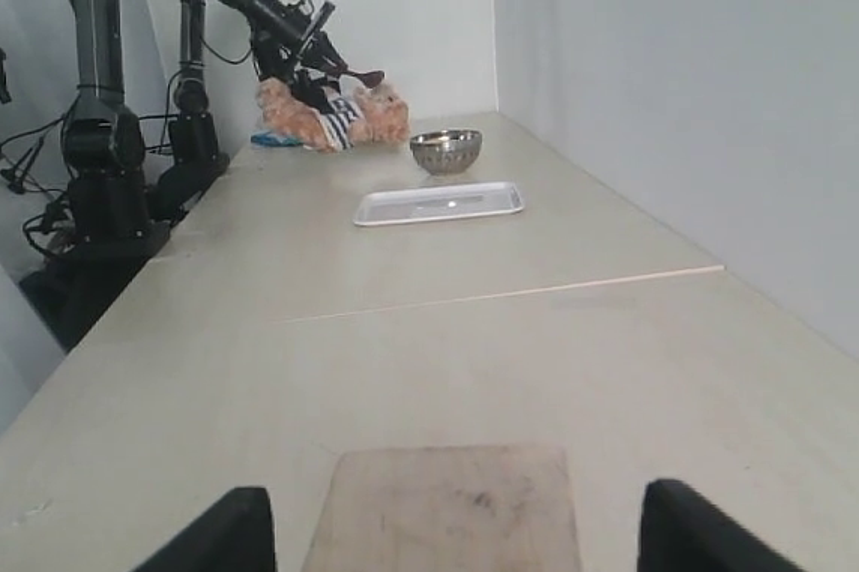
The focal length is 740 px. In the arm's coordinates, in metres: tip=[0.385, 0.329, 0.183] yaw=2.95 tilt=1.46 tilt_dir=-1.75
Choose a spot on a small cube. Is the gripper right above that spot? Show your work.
Small cube: at (443, 557)
Where the gripper would land: (457, 538)
Error right in the picture: about -0.002 m
Error up in the picture: about -0.004 m
Picture right, in the arm's axes = (cos(yaw), sin(yaw)) = (cos(2.95), sin(2.95)) = (-0.982, 0.190)
Picture up, in the arm's axes = (-sin(yaw), cos(yaw)) = (-0.190, -0.982)
Move = error right * picture right + error up * picture up = -0.002 * (-0.982, 0.190) + (-0.004) * (-0.190, -0.982) = (0.003, 0.004) m
Goal = tip + move = (0.385, 0.329) + (0.003, 0.004) = (0.388, 0.333) m
Distance to move = sqrt(0.003^2 + 0.004^2) = 0.005 m
Lined up (within 0.02 m)? 0.005 < 0.02, so yes
